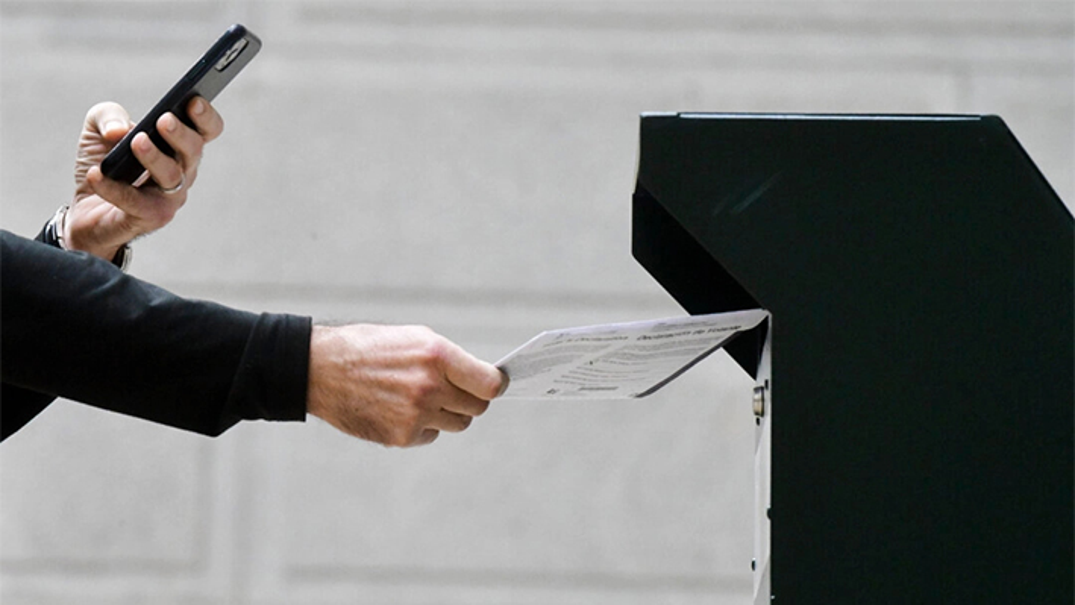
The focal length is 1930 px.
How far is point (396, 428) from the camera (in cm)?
124.4
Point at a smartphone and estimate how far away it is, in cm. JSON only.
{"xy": [182, 96], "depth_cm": 141.1}
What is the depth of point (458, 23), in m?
2.114
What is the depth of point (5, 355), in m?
1.251
